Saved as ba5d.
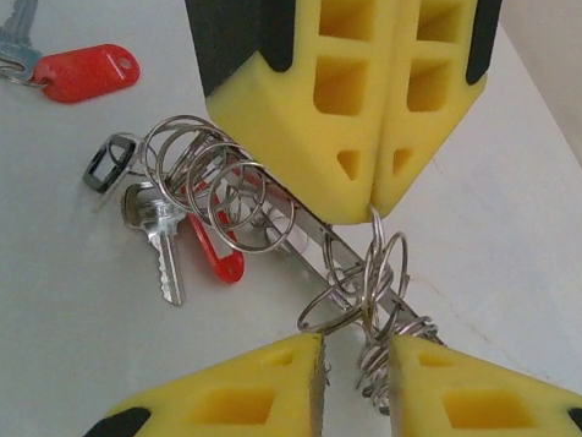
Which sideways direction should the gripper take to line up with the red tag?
Left.
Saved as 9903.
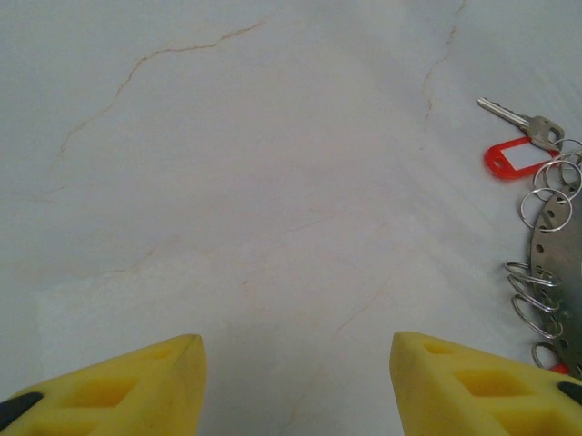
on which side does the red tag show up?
Right.
